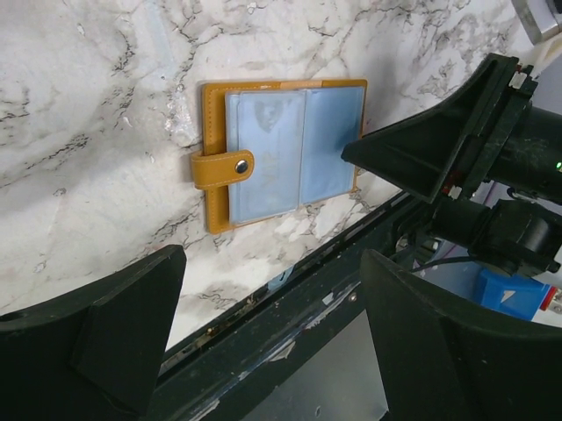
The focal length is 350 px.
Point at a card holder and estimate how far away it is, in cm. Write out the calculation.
Location: (291, 127)
Opposite edges: (277, 82), (281, 213)
Size in the image = √((281 − 277)² + (213 − 82)²) = 131 px
True size ≈ 9.9 cm
Distance from the camera = focal length × true size ÷ size in the image = 350 × 9.9 ÷ 131 = 26.5 cm
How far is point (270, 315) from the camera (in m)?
0.340
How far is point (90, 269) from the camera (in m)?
0.205
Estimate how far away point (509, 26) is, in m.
0.438
